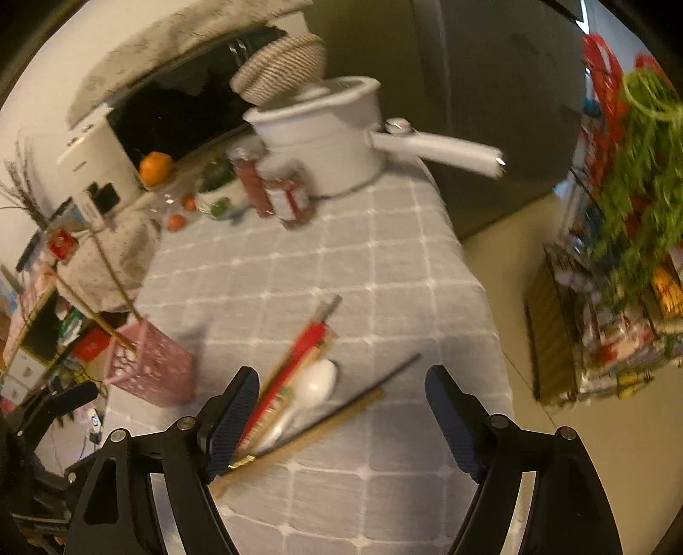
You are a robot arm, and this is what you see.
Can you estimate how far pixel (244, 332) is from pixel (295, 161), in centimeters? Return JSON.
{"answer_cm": 24}
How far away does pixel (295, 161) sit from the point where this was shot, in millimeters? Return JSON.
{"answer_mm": 331}
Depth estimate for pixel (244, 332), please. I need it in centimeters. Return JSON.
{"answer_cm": 32}
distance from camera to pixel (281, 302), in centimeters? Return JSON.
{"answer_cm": 33}
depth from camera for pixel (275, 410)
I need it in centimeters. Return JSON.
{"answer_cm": 25}
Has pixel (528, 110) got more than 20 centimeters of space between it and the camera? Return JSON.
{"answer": true}
